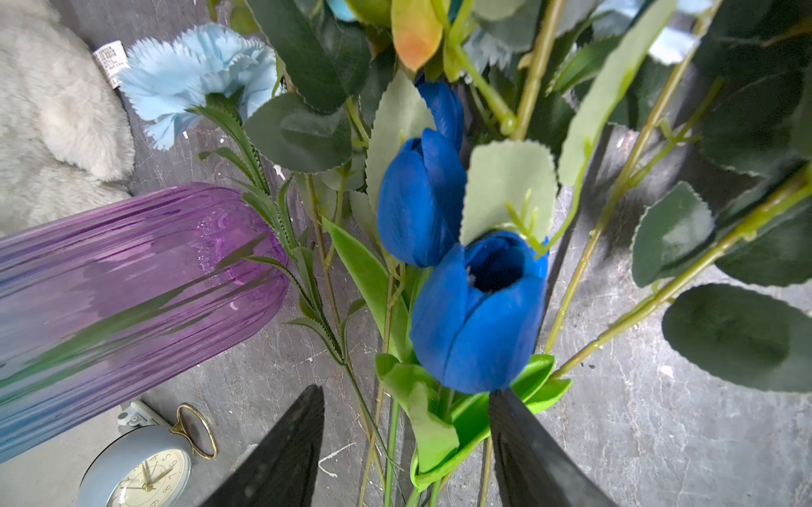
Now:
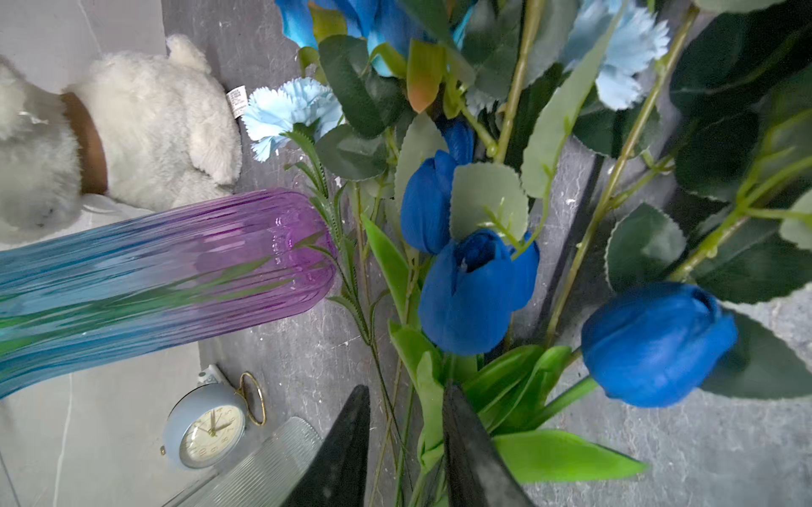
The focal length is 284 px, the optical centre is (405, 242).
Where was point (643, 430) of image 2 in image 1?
[645, 409]
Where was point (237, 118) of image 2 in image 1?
[116, 88]
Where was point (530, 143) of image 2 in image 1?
[581, 111]
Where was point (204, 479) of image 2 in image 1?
out of view
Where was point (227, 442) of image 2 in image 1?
[170, 490]
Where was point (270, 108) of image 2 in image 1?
[165, 72]
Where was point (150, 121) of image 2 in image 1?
out of view
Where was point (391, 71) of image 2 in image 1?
[354, 13]
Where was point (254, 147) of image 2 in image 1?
[149, 130]
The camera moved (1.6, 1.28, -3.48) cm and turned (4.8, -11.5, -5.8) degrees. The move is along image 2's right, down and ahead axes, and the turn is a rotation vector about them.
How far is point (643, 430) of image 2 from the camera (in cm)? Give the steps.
Match in image 1: (645, 409)
Lens distortion: small, but non-square pixels can throw off triangulation
Depth by eye: about 14.3 cm
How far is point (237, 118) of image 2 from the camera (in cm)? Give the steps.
Match in image 1: (116, 88)
Lens distortion: small, but non-square pixels can throw off triangulation
Depth by eye: about 30.8 cm
